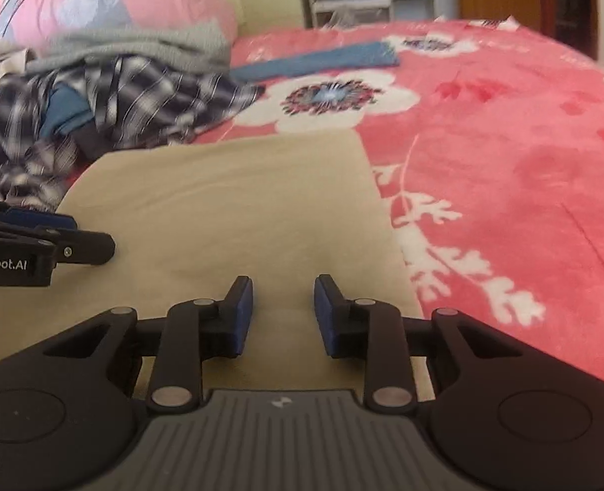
Operator: What's the camera's distance to point (391, 16), in mm? Number only.
Robot: 1834
Operator: If you measured straight from point (271, 400) to point (391, 16) with a ruler, what would you get, in mm? Number only.
Robot: 2286
Operator: Distance between point (581, 78) and point (157, 25) please
Use mm. Number only.
Robot: 957
Operator: Give the depth of point (157, 25) relative to the camera. Use mm. Number only.
Robot: 782
Operator: need distance point (506, 221) to point (298, 379)
Use mm. Number only.
Robot: 175
Operator: Work out how far point (506, 221) is from the camera's viewpoint. Use mm. Number only.
Robot: 217
Operator: which of point (581, 78) and point (271, 400) does the camera see from farther away
Robot: point (581, 78)
